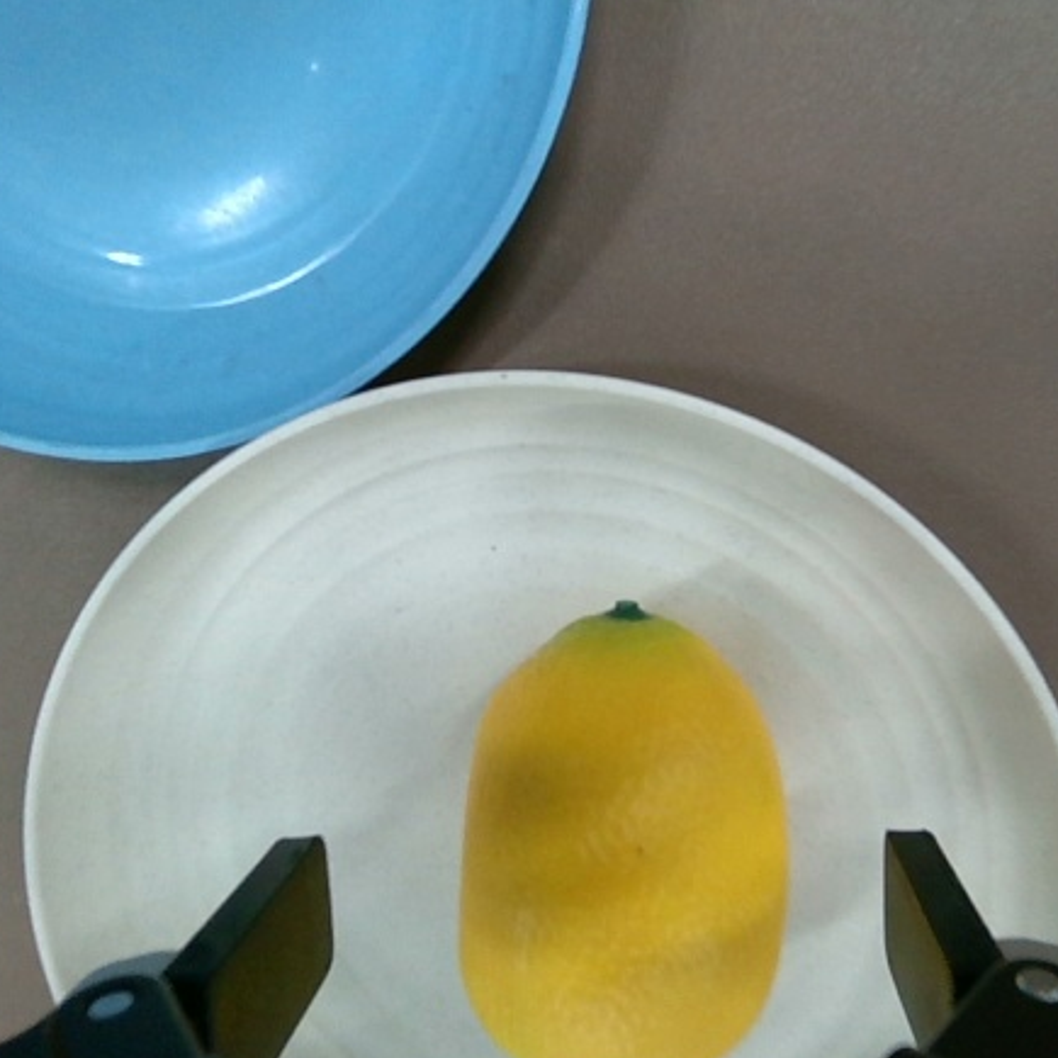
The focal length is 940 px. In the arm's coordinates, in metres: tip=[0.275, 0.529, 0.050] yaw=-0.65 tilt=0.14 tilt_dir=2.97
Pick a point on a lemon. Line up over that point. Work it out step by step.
Lemon: at (623, 903)
Where the gripper would land: (608, 849)
Gap right in the picture ≈ 0.004 m
Gap up in the picture ≈ -0.003 m
Picture right, in the arm's axes = (cos(yaw), sin(yaw)) = (cos(-0.65), sin(-0.65)) = (0.796, -0.605)
Picture up, in the arm's axes = (-sin(yaw), cos(yaw)) = (0.605, 0.796)
Move = gap right * picture right + gap up * picture up = 0.004 * (0.796, -0.605) + (-0.003) * (0.605, 0.796) = (0.001, -0.005) m
New position = tip + move = (0.275, 0.529) + (0.001, -0.005) = (0.276, 0.524) m
Length of the move = sqrt(0.001^2 + (-0.005)^2) = 0.005 m
Lined up already (within 0.02 m)? 0.005 < 0.02, so yes
